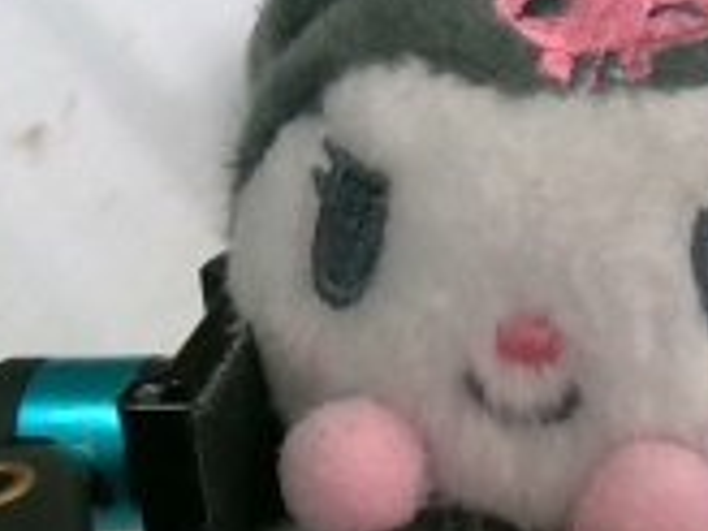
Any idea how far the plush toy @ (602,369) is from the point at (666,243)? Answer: ~0.4 in
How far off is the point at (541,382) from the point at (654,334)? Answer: ~0.4 in
